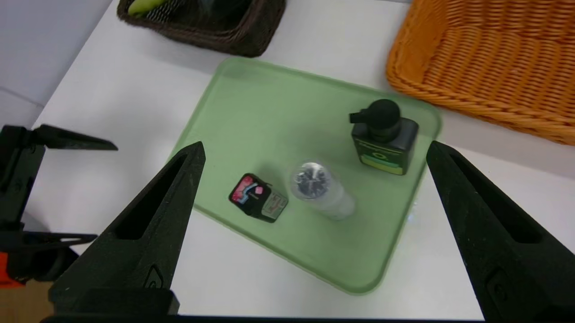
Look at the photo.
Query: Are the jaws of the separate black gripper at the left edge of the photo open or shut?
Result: Open
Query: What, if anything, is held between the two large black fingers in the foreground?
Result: The foreground gripper is not holding anything.
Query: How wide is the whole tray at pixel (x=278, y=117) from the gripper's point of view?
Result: Somewhere near 27.0cm.
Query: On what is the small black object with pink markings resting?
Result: It is resting on the green tray.
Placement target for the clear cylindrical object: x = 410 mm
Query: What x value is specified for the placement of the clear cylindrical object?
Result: 410 mm
